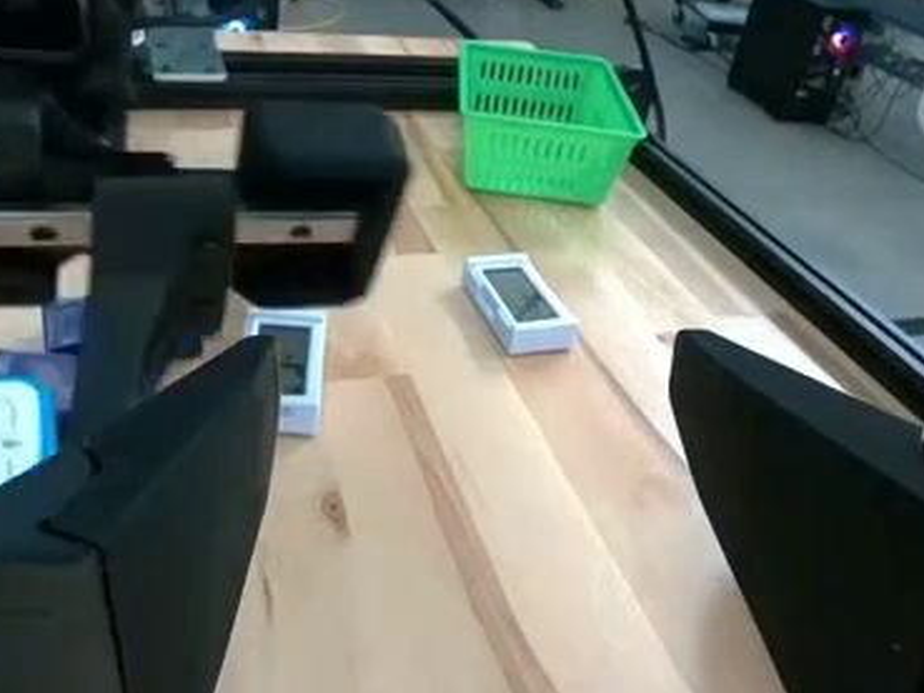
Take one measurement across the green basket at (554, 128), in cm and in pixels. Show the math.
True size: about 10.8 cm
Edges: (462, 114), (641, 136)
Size in pixels = sqrt((641 - 462)^2 + (136 - 114)^2) = 180 px
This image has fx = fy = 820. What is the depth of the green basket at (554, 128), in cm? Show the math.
Depth = focal length * true size / size in pixels = 820 * 10.8 / 180 = 49.2 cm
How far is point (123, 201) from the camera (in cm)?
16.7
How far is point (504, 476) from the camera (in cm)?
31.3
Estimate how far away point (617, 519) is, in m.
0.302
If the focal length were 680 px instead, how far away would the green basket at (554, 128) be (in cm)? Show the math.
Depth = focal length * true size / size in pixels = 680 * 10.8 / 180 = 40.8 cm
